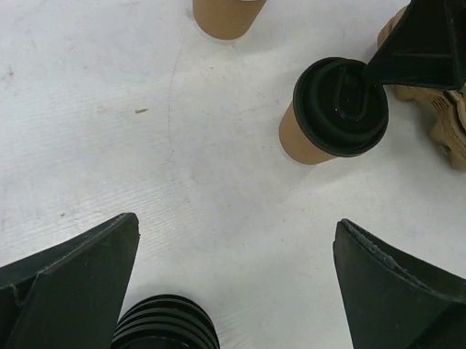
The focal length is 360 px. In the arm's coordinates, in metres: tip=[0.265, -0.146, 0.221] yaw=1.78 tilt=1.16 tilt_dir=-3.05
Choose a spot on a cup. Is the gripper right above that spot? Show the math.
Cup: pixel (225, 15)
Going straight down, the gripper lands at: (186, 254)
Error right in the picture ~ 0.017 m
Error up in the picture ~ 0.221 m
Picture right, in the arm's axes = (cos(yaw), sin(yaw)) = (cos(1.78), sin(1.78)) = (-0.208, 0.978)
Picture up, in the arm's axes = (-sin(yaw), cos(yaw)) = (-0.978, -0.208)
Move = error right * picture right + error up * picture up = 0.017 * (-0.208, 0.978) + 0.221 * (-0.978, -0.208) = (-0.220, -0.029) m
Goal = tip + move = (0.265, -0.146) + (-0.220, -0.029) = (0.045, -0.175) m
Distance to move = sqrt((-0.220)**2 + (-0.029)**2) = 0.222 m
Lined up (within 0.02 m)? 0.222 >= 0.02, so no
